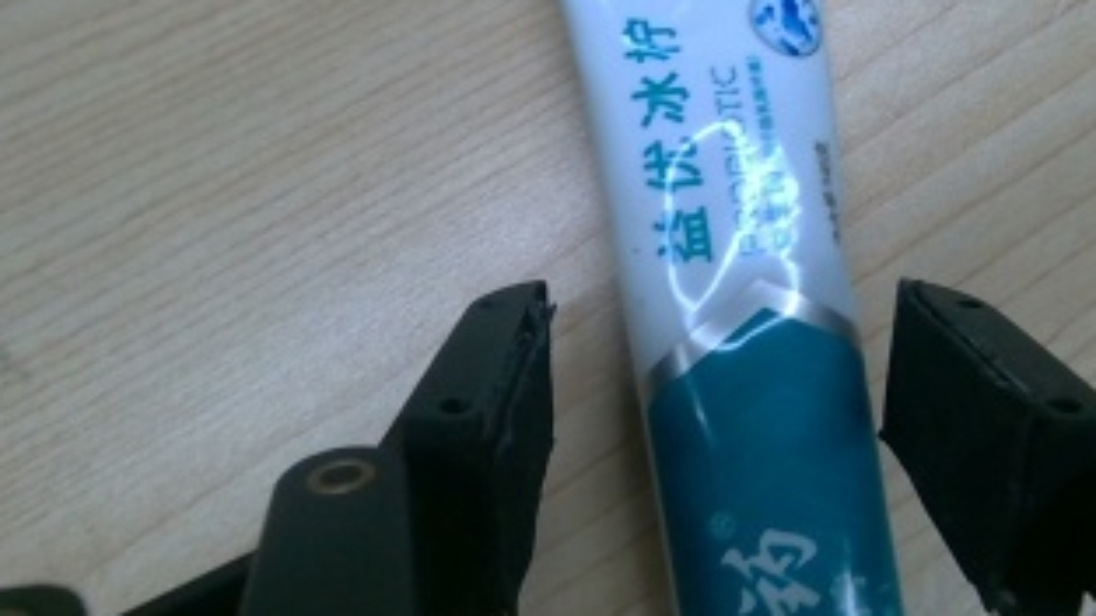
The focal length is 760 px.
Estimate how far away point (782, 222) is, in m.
0.11
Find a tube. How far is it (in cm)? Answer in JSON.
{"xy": [740, 313], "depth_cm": 10.7}
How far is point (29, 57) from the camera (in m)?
0.12
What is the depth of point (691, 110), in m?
0.11
